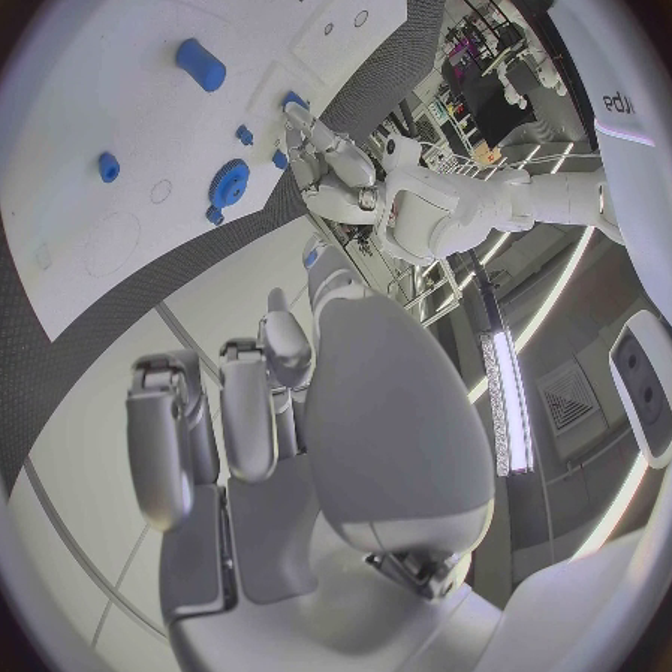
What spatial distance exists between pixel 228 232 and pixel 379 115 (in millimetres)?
505

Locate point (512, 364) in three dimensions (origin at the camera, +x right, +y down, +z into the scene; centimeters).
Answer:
(55.9, 7.4, 49.7)

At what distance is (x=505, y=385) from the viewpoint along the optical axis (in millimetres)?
498

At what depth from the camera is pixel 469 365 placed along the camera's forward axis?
249.1 cm

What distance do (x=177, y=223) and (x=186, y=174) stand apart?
63mm

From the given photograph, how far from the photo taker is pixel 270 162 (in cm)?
27.5

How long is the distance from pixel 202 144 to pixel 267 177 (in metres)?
0.18

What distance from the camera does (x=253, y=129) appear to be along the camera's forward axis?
18.4 cm

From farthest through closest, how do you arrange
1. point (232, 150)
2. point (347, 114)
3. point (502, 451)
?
1. point (502, 451)
2. point (347, 114)
3. point (232, 150)

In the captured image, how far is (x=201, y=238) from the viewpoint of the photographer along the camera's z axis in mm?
274

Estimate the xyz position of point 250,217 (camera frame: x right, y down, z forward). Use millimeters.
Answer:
(-184, -205, 386)

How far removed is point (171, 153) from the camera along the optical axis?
11.5 centimetres

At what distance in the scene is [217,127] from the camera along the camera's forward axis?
140 millimetres

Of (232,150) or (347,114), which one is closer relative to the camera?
(232,150)

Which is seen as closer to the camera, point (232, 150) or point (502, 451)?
point (232, 150)

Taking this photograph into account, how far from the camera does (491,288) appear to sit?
60.5cm

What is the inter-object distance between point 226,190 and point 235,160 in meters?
0.03

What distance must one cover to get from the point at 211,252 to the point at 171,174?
22.8 centimetres

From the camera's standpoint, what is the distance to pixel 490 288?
0.61 metres

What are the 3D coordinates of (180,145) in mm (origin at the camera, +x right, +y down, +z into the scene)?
(-141, -139, 119)

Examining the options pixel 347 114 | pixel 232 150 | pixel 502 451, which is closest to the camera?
pixel 232 150

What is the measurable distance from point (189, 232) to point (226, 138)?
12.5cm
